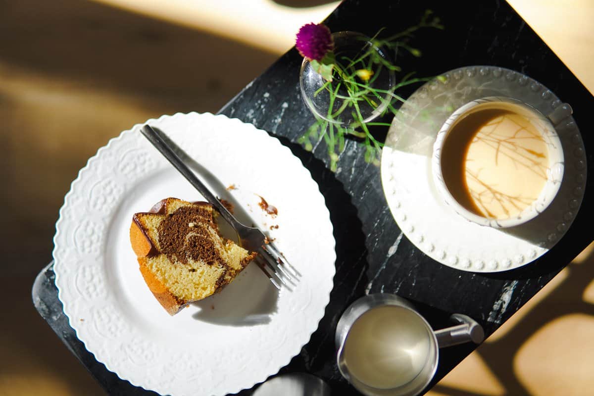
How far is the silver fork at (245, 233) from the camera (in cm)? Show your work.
Opposite edges: (148, 124), (292, 288)
Real size ≈ 17.3 cm
Size in the image = √((292 − 148)² + (288 − 124)²) = 218 px
Focal length ≈ 840 px
Depth = focal length × real size ÷ size in the image = 840 × 17.3 ÷ 218 = 66.7 cm
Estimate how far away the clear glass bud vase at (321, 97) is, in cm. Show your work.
Opposite edges: (299, 78), (395, 78)
Real size ≈ 7.5 cm
Size in the image = 395 − 299 = 96 px
Depth = focal length × real size ÷ size in the image = 840 × 7.5 ÷ 96 = 65.6 cm
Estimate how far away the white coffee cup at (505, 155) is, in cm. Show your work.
Opposite edges: (431, 163), (564, 163)
Real size ≈ 9.7 cm
Size in the image = 564 − 431 = 133 px
Depth = focal length × real size ÷ size in the image = 840 × 9.7 ÷ 133 = 61.3 cm
